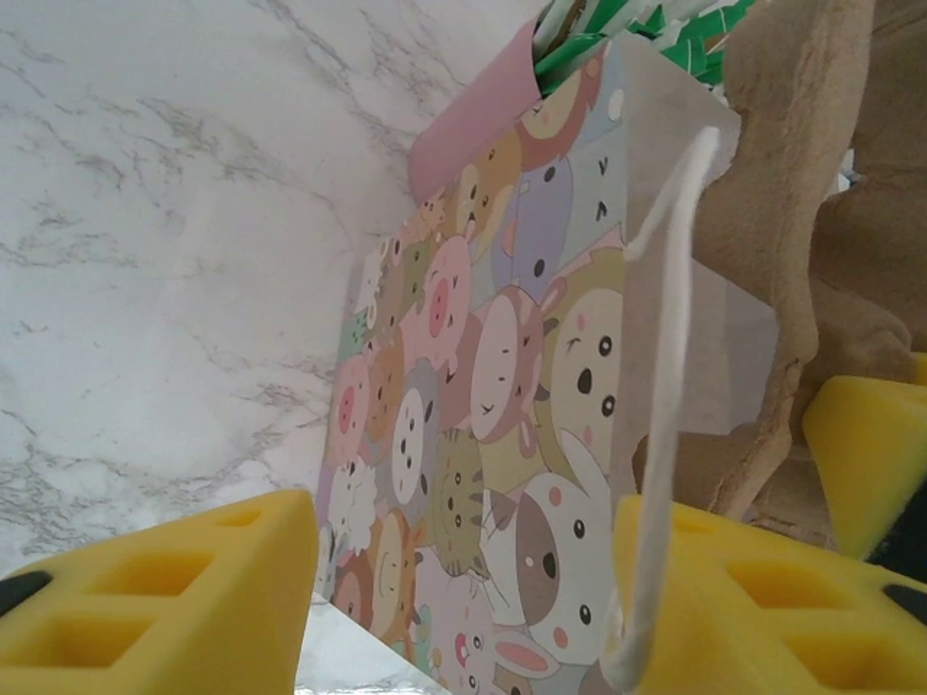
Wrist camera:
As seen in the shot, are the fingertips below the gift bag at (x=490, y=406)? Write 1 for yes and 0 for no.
1
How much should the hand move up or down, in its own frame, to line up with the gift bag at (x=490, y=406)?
down: 43 mm
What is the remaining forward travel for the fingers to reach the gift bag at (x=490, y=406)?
95 mm
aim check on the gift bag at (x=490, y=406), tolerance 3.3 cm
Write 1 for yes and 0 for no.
0
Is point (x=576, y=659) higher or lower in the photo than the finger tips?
lower
